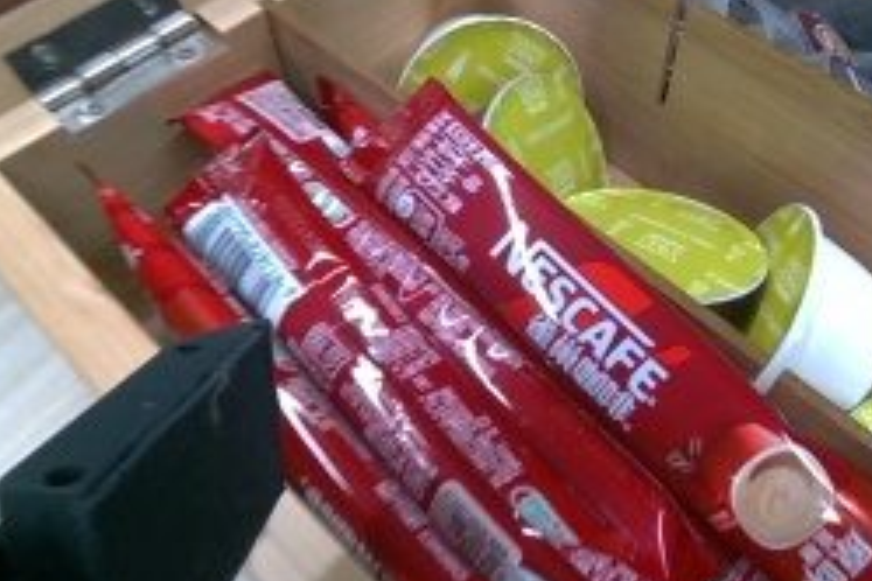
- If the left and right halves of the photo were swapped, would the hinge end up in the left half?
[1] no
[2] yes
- 1
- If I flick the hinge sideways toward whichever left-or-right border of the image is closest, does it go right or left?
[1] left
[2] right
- 1
